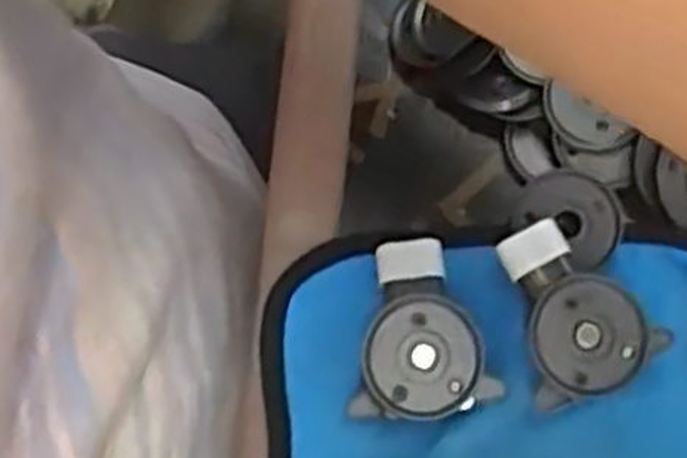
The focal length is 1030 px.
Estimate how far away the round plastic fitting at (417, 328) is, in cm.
38.4
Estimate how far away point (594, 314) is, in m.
0.372
